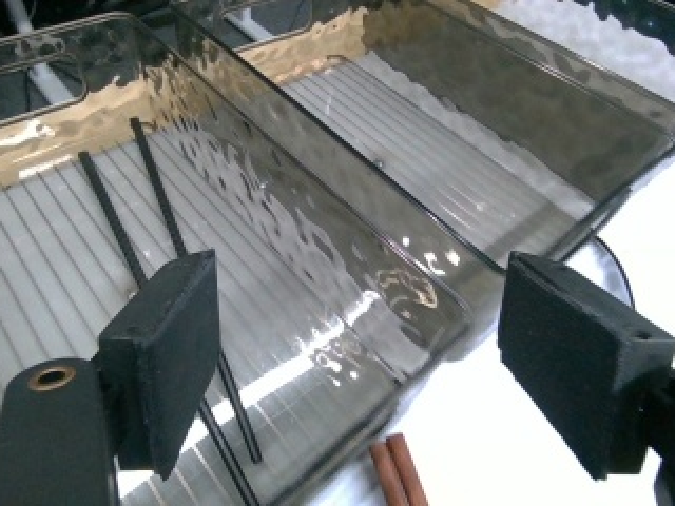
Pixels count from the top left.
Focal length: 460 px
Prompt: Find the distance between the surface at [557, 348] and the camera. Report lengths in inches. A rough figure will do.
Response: approximately 3 in

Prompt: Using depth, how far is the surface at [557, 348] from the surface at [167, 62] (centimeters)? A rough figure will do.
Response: approximately 24 cm

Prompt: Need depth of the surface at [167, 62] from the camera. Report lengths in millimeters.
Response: approximately 247 mm

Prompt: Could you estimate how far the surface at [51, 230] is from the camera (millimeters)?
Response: approximately 246 mm

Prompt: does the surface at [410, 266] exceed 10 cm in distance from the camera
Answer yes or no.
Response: yes

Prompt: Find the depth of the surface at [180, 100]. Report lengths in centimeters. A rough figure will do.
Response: approximately 26 cm

